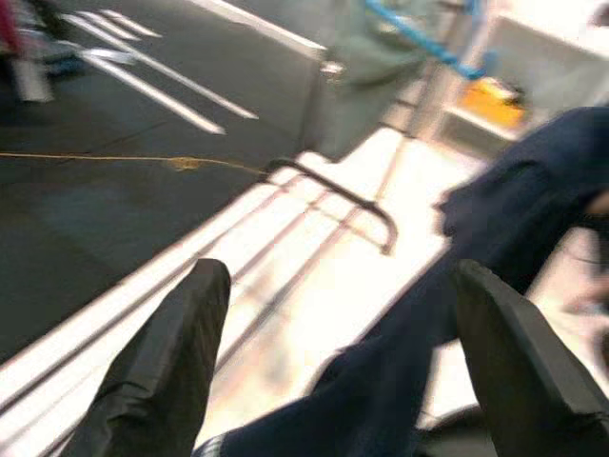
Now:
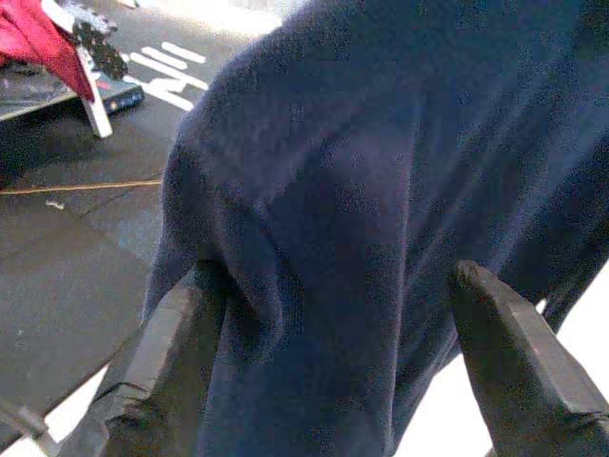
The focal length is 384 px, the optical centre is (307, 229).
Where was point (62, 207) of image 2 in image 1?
out of view
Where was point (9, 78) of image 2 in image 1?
out of view
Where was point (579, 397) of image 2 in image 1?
on the gripper
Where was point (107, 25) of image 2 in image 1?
out of view
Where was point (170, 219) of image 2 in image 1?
moved
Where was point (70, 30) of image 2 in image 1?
out of view
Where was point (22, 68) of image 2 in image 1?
out of view
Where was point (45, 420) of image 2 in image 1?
out of view
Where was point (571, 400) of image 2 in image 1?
on the gripper
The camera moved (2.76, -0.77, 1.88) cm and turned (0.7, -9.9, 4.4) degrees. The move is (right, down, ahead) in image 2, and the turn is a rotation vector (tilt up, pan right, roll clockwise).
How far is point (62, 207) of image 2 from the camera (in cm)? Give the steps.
Match in image 1: out of view, so can't triangulate
Estimated depth ~ 102.3 cm
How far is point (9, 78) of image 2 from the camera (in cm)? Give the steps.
Match in image 1: out of view, so can't triangulate
Estimated depth ~ 106.6 cm
